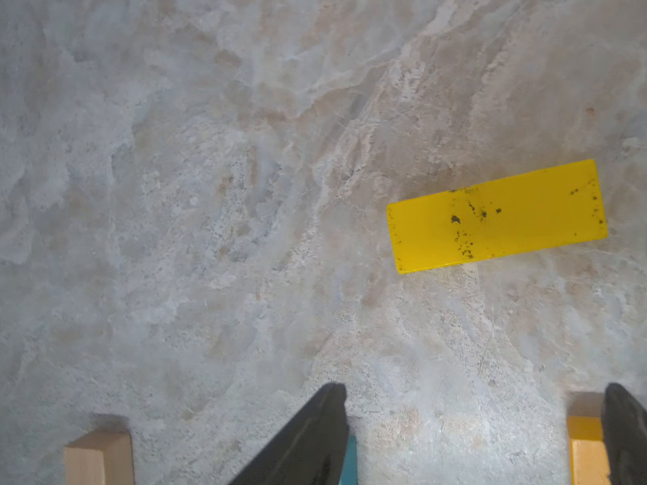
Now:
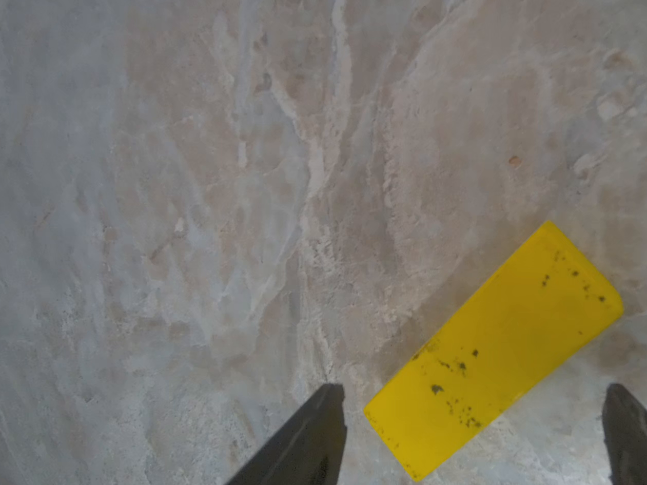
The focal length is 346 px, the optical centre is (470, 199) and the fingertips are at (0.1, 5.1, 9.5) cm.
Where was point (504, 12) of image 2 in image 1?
[645, 12]
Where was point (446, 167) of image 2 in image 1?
[542, 84]
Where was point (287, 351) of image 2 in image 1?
[329, 135]
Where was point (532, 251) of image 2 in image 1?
[572, 170]
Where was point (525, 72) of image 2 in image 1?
[633, 60]
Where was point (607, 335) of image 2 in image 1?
[578, 254]
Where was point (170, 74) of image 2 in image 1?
out of view
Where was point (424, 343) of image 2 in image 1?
[450, 191]
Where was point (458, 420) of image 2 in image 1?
[458, 247]
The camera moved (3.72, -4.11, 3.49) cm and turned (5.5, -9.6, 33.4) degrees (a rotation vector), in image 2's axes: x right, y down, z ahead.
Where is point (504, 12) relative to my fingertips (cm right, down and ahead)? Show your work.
In image 1: (645, 12)
Lens distortion: small, but non-square pixels can throw off triangulation
Estimated depth ≈ 10.9 cm
Right of the camera ≈ 1.1 cm
Down from the camera ≈ -5.5 cm
From the fingertips = (right, down, depth) − fingertips = (1.1, -5.5, 10.9) − (0.1, 5.1, 9.5) = (1.0, -10.6, 1.4) cm
Between the fingers? no
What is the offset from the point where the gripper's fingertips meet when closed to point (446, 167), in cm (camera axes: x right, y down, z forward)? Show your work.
In image 1: (542, 84)
Lens distortion: small
With the camera's turn undone = (542, 84) rotated by (-5.5, 9.6, -33.4) degrees = (531, 78)
Disparity in y = 78 − 167 = -89 px
Pixels from centre = 78 − 199 = -121 px
Depth = (focal length × move down − pixels from centre × move ahead) / disparity = (346 × (-4.11) − (-121) × 3.49) / (-89) = (-1422.06 − (-422.29)) / (-89) = -999.77 / (-89) = 11.2 cm
Right of the camera = (x − centre x) × depth / focal length = (446 − 470) × 11.2 / 346 = -0.8 cm
Down from the camera = (y − centre y) × depth / focal length = (167 − 199) × 11.2 / 346 = -1.0 cm
From the fingertips = (right, down, depth) − fingertips = (-0.8, -1.0, 11.2) − (0.1, 5.1, 9.5) = (-0.9, -6.1, 1.7) cm
Between the fingers? no
